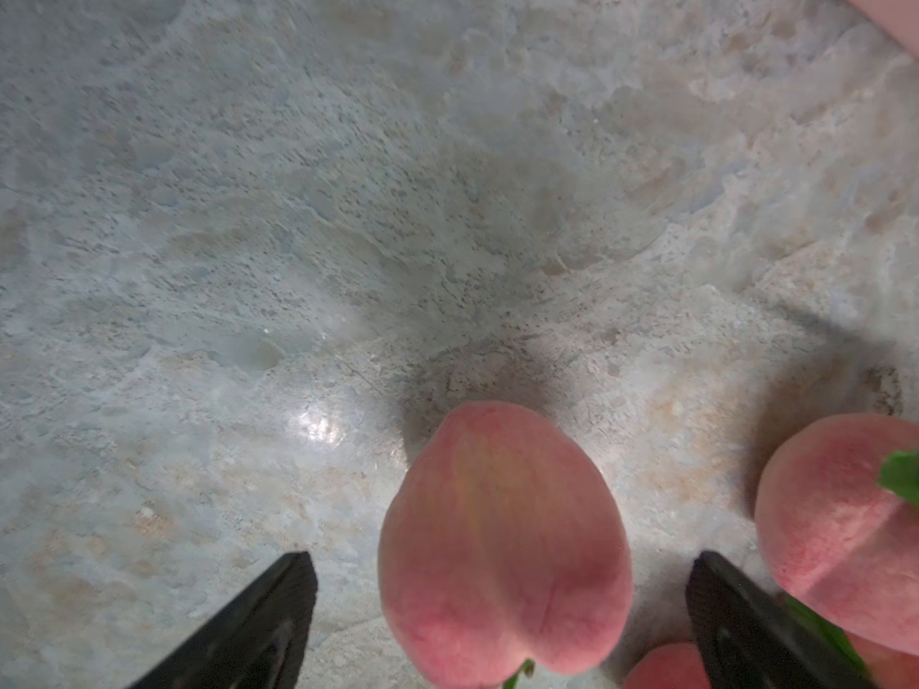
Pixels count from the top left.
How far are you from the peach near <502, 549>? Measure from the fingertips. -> The peach near <502, 549> is 0.7 cm away.
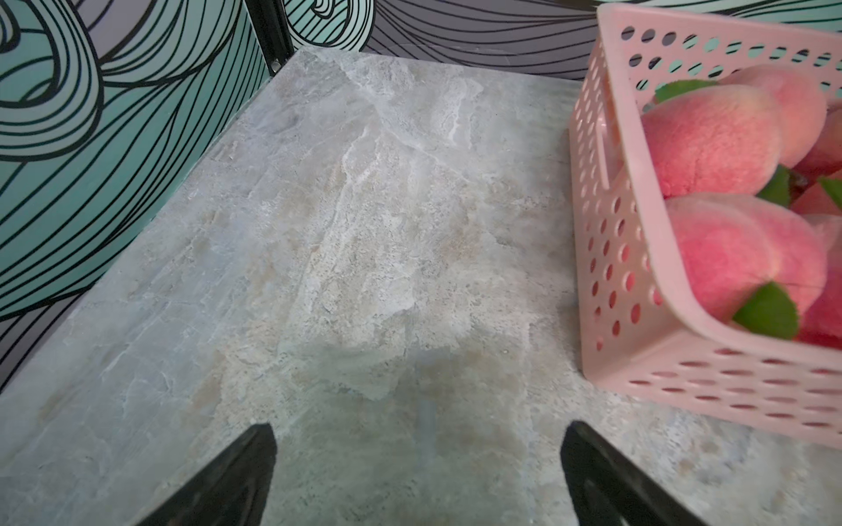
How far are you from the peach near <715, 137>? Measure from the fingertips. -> The peach near <715, 137> is 19.7 cm away.
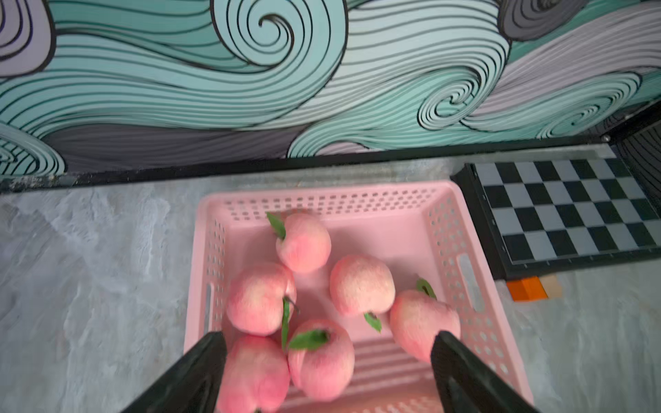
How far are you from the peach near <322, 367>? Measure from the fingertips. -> The peach near <322, 367> is 17.1 cm away.
